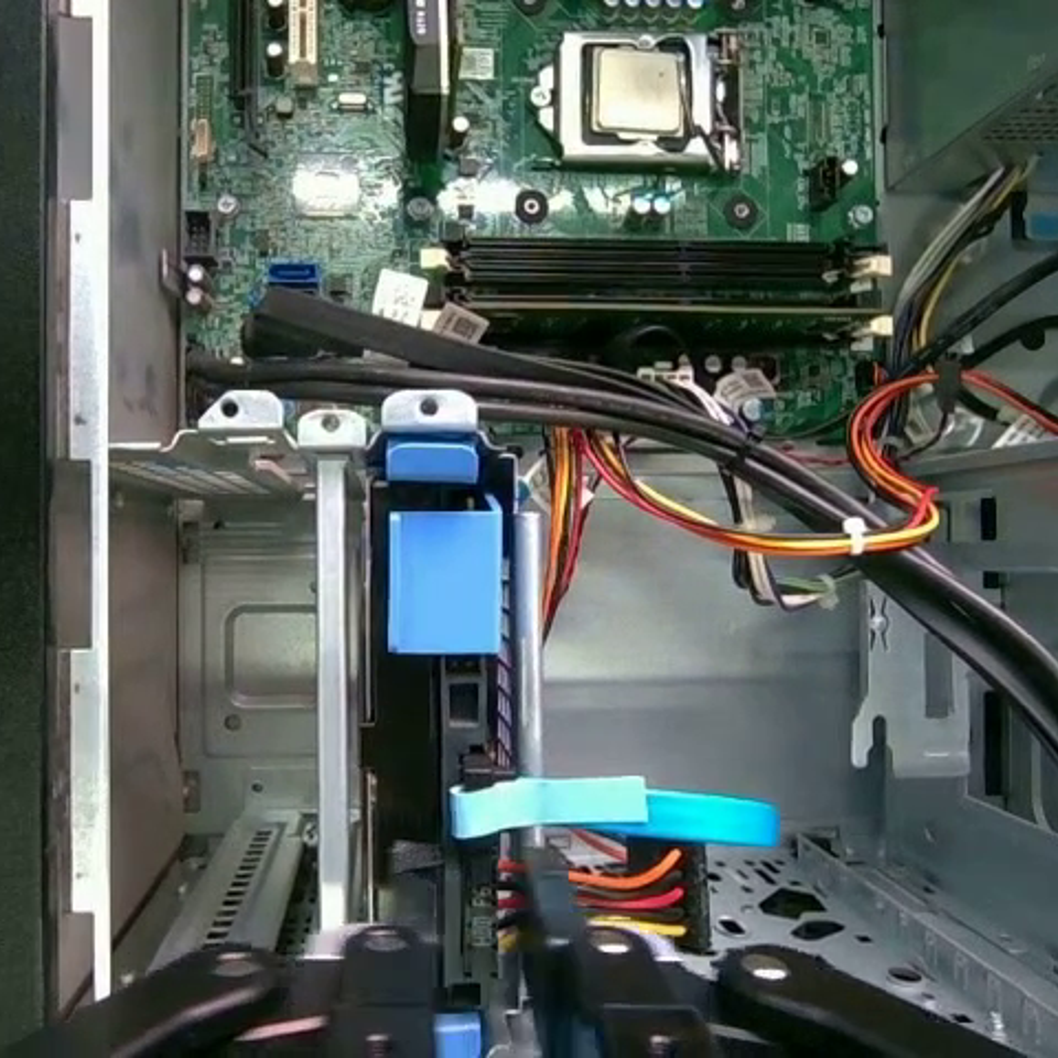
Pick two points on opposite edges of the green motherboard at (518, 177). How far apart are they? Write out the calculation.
Actual size ≈ 24.5 cm
Edges: (186, 177), (876, 177)
Size in the image = 876 - 186 = 690 px
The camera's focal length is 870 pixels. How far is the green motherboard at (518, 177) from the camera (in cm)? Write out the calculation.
Distance = focal length × actual size / size in the image = 870 × 24.5 / 690 = 30.9 cm
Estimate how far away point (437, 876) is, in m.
0.162
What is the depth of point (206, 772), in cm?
30.5
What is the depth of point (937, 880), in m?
0.281
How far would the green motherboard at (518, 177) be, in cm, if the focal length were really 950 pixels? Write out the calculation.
Distance = focal length × actual size / size in the image = 950 × 24.5 / 690 = 33.7 cm
